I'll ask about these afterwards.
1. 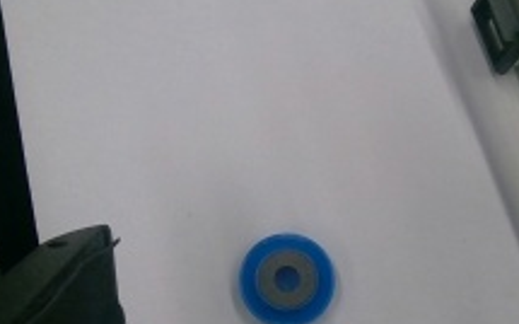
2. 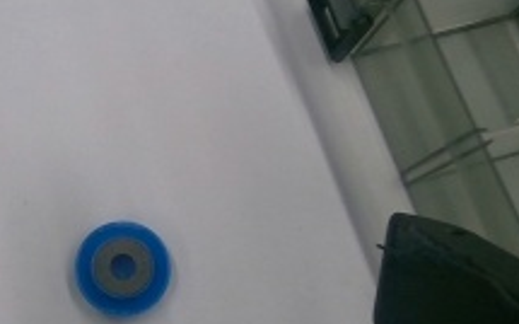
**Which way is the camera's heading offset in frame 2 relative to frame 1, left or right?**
Right

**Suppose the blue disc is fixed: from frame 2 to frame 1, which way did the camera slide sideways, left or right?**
Left

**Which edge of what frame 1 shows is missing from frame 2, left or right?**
Left

